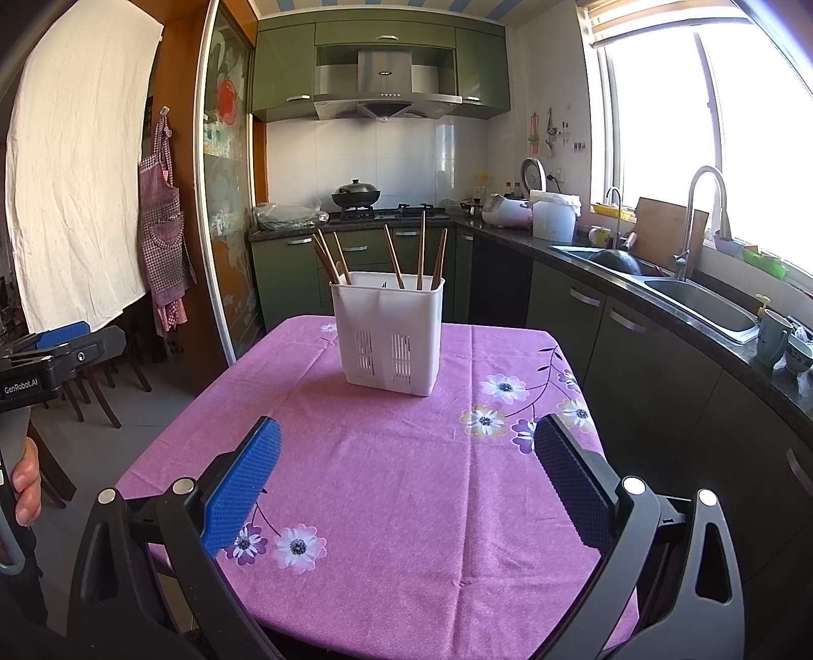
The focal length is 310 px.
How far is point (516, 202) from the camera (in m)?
1.430
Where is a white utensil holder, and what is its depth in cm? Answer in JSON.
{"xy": [387, 328], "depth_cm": 39.7}
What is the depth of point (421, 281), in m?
0.411
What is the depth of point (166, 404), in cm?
142.7
